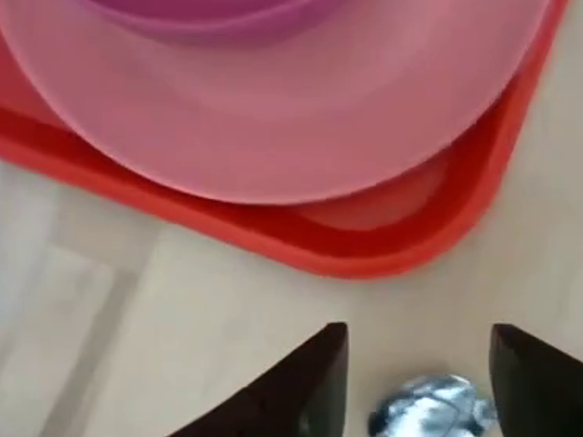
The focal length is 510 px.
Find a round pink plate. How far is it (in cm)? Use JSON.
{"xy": [286, 122], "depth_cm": 23.4}
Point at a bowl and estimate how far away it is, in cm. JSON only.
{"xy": [179, 7], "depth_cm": 23.7}
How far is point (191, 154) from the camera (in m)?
0.224
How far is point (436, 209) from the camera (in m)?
0.227
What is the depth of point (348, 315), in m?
0.238
